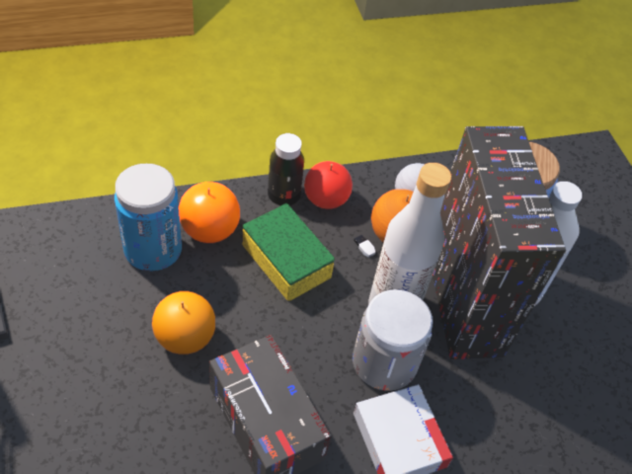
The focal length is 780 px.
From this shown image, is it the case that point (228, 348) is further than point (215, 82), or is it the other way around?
point (215, 82)

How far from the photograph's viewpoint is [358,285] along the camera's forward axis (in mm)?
937

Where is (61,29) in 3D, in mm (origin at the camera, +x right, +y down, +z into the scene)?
(-764, -624, 2355)

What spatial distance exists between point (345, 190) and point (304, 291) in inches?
5.57

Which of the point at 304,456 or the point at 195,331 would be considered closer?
the point at 304,456

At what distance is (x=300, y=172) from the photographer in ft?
3.156

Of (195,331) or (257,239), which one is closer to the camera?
(195,331)

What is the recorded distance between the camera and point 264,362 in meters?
0.793

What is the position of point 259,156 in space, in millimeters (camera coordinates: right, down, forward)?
(-160, -227, 2209)

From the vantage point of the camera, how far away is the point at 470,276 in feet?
2.661

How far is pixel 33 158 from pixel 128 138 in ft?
0.857

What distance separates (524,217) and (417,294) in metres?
0.162

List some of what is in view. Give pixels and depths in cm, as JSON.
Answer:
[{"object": "plug", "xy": [364, 246], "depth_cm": 96.3}, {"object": "sponge", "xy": [287, 252], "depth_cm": 90.8}, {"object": "box", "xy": [268, 409], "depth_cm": 76.3}]

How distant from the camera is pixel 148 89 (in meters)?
2.332

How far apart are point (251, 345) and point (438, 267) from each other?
0.839ft

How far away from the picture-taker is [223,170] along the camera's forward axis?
2.166 meters

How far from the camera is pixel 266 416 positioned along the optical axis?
75.9 centimetres

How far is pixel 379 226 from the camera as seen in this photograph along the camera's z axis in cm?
94.1
